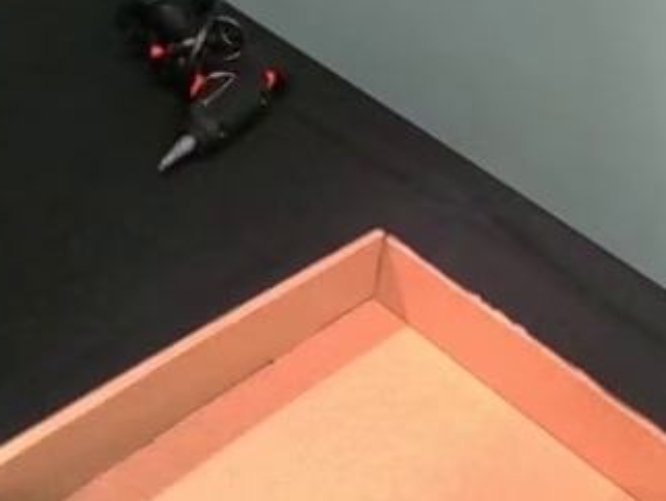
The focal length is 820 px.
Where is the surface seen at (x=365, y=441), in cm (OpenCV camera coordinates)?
(1.4, 8.0, 33.5)

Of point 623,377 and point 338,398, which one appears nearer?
point 338,398

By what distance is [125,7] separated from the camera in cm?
51.2

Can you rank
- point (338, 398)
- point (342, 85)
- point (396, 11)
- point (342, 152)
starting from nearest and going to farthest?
point (338, 398) → point (342, 152) → point (342, 85) → point (396, 11)

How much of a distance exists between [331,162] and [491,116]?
0.40 m

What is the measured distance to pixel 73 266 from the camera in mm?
396

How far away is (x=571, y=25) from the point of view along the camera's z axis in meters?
0.72

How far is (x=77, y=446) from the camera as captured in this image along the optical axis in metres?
0.29

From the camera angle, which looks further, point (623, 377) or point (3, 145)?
point (3, 145)

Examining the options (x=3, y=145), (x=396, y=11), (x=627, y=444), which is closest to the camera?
(x=627, y=444)

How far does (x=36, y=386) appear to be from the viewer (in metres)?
0.34

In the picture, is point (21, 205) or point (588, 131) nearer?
point (21, 205)

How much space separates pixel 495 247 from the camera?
44.2cm

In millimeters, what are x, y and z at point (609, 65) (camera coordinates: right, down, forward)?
(242, -162, 710)

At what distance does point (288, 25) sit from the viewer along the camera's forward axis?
1020mm

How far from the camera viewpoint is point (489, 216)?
461 millimetres

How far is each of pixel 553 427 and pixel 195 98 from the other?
27.0 centimetres

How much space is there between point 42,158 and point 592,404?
1.021 ft

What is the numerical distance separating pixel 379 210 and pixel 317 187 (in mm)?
38

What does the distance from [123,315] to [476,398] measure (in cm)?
16.4

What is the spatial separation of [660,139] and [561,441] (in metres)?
0.44

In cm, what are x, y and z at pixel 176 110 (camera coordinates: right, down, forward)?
(-9.1, -8.2, 50.3)

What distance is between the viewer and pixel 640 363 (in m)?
0.39
